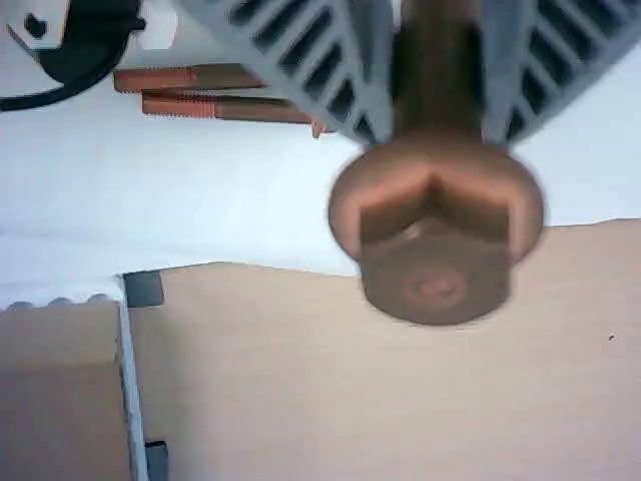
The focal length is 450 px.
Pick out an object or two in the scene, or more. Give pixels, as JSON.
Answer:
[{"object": "bolt", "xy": [438, 235]}]

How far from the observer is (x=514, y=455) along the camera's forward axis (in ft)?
0.978

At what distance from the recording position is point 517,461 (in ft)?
0.975
